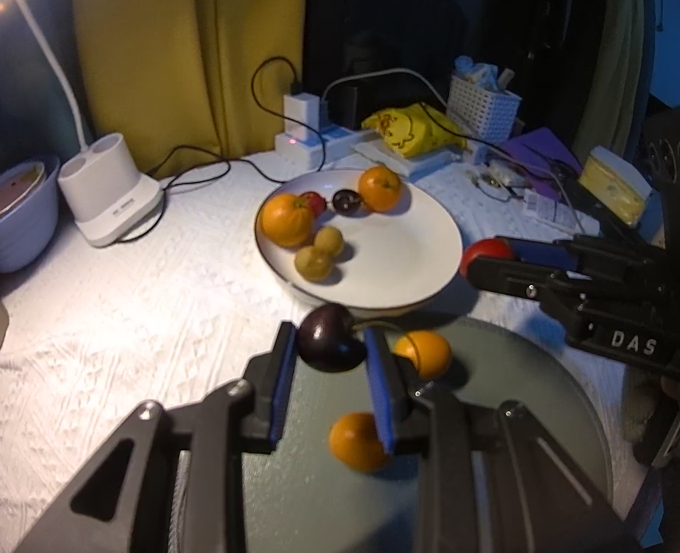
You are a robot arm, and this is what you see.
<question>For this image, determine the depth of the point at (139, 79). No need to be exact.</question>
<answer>Around 22 centimeters.</answer>
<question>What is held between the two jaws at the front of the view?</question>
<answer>The jaws are holding a dark cherry.</answer>
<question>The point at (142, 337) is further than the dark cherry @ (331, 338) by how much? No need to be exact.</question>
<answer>Roughly 7 centimeters farther from the camera.</answer>
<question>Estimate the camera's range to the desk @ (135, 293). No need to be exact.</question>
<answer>The depth is 21 centimeters.</answer>
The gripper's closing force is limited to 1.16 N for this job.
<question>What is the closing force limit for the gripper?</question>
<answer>1.16 N</answer>
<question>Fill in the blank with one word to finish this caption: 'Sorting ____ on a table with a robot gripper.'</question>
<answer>Fruit</answer>
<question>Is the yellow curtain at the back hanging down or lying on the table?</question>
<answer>Hanging down</answer>
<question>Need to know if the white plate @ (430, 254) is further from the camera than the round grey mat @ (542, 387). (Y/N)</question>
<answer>Y</answer>
